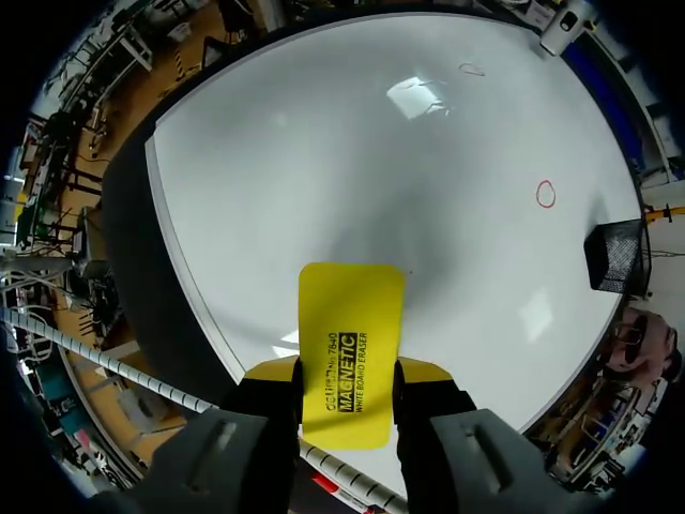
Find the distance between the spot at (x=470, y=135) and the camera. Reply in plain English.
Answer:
The spot at (x=470, y=135) is at a depth of 16.5 cm.
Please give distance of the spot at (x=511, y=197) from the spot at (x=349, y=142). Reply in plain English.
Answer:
A straight line from the spot at (x=511, y=197) to the spot at (x=349, y=142) would be 15.6 cm long.
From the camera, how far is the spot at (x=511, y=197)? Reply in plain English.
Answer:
From the lens, the spot at (x=511, y=197) is about 16.5 cm away.
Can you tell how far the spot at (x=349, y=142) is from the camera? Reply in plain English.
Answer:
Along the camera's viewing axis, the spot at (x=349, y=142) is 16.5 cm out.
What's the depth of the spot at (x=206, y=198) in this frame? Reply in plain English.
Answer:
The scene depth at the spot at (x=206, y=198) is 16.5 cm.
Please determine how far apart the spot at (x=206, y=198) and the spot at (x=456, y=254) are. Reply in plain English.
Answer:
The spot at (x=206, y=198) and the spot at (x=456, y=254) are 21.7 cm apart.
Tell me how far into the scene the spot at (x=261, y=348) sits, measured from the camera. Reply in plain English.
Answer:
The distance from the camera to the spot at (x=261, y=348) comes out to 16.4 cm.
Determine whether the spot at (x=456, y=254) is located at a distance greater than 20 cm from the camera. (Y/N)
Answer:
N.
